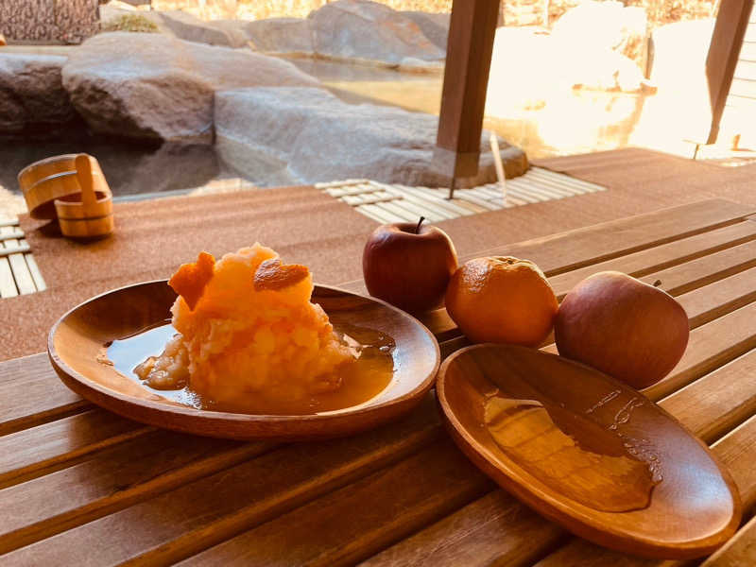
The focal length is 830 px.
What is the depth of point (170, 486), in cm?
43.7
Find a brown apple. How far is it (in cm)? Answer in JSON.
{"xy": [622, 328], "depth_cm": 52.2}
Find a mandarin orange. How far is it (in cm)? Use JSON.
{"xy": [502, 301], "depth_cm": 54.7}
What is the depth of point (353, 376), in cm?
49.2
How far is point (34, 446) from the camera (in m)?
0.457
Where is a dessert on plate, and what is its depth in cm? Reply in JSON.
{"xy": [249, 334], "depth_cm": 46.5}
